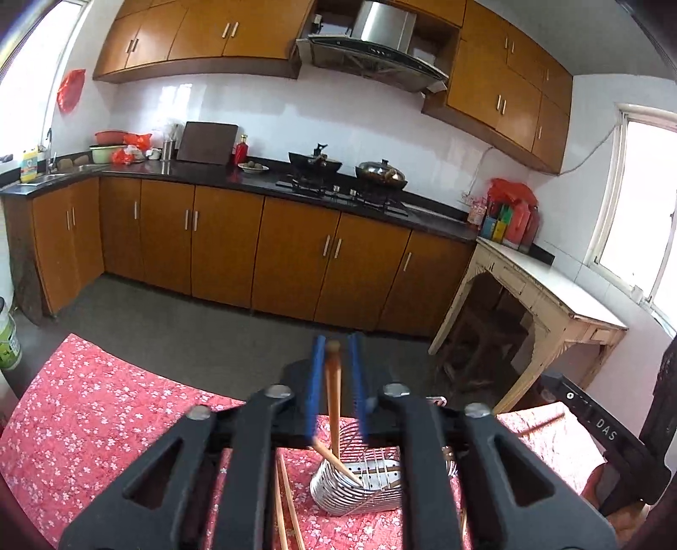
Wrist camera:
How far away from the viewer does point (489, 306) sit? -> Around 4.9 ft
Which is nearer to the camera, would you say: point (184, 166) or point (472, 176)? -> Point (184, 166)
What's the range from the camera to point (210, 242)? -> Around 4.1 ft
